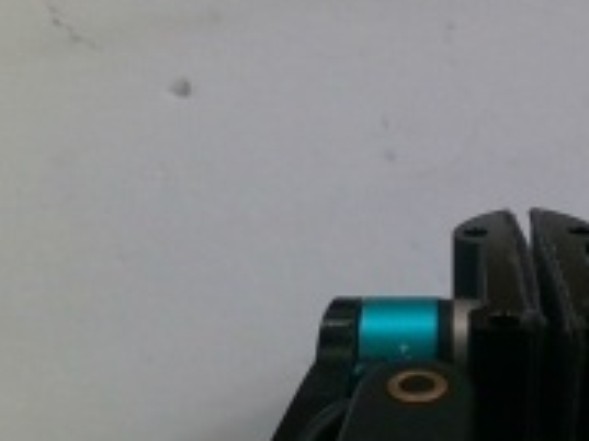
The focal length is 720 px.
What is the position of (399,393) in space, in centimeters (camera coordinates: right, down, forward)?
(1.0, 1.7, 7.0)

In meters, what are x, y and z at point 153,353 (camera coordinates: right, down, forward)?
(-0.027, 0.027, 0.150)

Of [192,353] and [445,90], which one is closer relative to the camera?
[192,353]

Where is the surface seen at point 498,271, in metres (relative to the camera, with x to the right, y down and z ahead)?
(0.026, 0.006, 0.088)

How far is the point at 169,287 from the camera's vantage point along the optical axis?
0.16 m

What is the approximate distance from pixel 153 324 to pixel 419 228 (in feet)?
0.21

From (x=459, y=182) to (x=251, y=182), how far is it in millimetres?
52

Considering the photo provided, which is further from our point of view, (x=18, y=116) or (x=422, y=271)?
(x=18, y=116)

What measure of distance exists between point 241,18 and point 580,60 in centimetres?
10.5

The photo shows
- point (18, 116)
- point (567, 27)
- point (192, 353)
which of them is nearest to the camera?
point (192, 353)

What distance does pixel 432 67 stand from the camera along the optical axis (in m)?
0.21

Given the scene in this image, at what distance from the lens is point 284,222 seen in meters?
0.17

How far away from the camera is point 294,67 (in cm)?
20.9

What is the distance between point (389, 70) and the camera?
209 millimetres

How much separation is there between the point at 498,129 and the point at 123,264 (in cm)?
10.2

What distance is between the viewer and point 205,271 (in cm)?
16.3

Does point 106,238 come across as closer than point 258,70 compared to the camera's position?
Yes

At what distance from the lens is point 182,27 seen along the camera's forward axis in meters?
0.22

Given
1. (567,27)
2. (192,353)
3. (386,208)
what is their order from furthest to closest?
(567,27) → (386,208) → (192,353)

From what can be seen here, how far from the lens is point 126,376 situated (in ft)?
0.48

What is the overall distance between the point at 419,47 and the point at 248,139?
0.06 m

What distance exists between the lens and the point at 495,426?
0.08 metres

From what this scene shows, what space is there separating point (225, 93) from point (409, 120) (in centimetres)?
5.0
